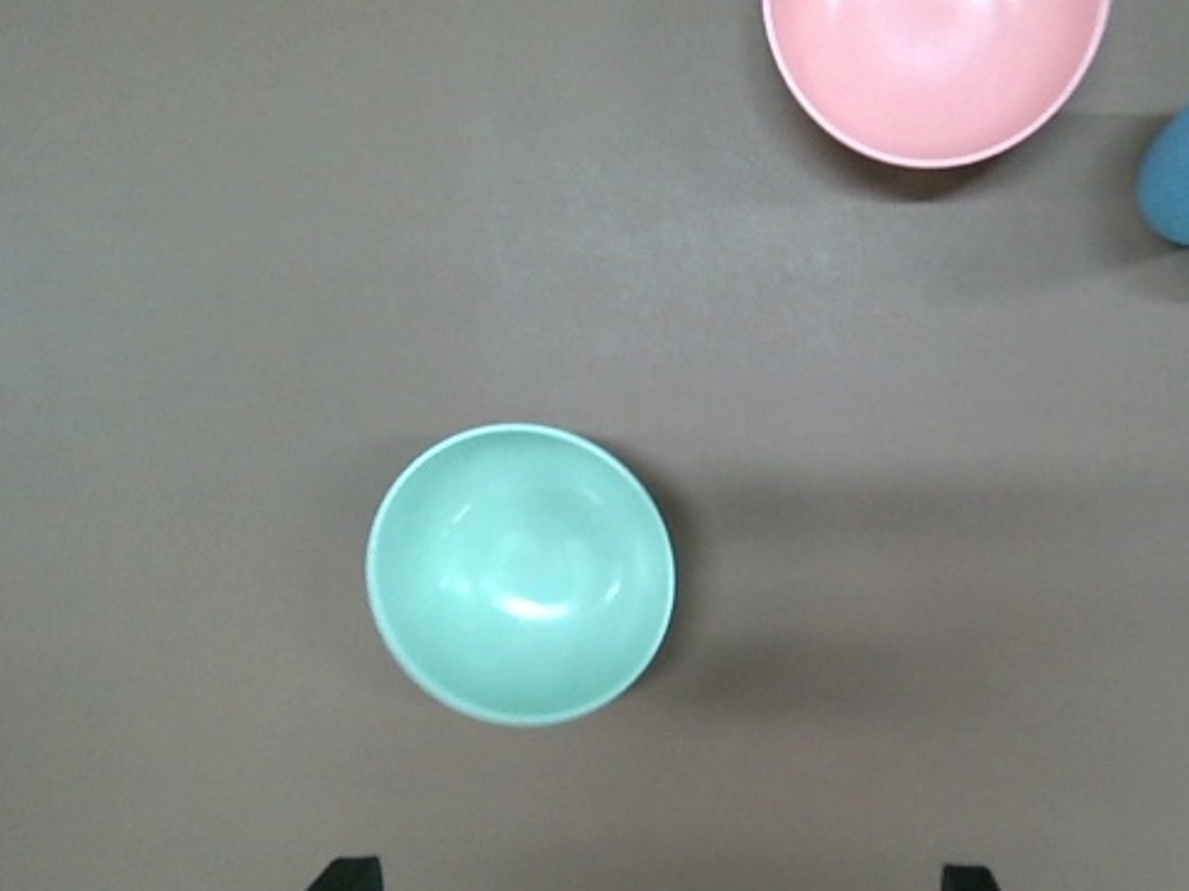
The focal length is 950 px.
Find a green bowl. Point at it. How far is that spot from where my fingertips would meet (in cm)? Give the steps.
Where the fingertips would meet: pixel (670, 884), depth ≈ 16.4 cm
Green bowl: pixel (517, 542), depth ≈ 45.6 cm
Ahead = object depth − fingertip depth = 45.6 − 16.4 = 29.2 cm
Right of the fingertips ≈ -9.3 cm
Down from the fingertips ≈ -5.9 cm
Total distance = √(ahead² + right² + down²) = √(29.2² + (-9.3)² + (-5.9)²) = 31.2 cm
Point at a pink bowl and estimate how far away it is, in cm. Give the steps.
Pixel: (930, 57)
Edge pixels: (776, 58), (1092, 58)
Size in pixels = 1092 − 776 = 316 px
Physical size ≈ 12.3 cm
Depth = focal length × physical size ÷ size in pixels = 950 × 12.3 ÷ 316 = 37.0 cm
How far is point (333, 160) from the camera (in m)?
0.434
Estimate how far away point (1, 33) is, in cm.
42.7
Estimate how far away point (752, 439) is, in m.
0.455
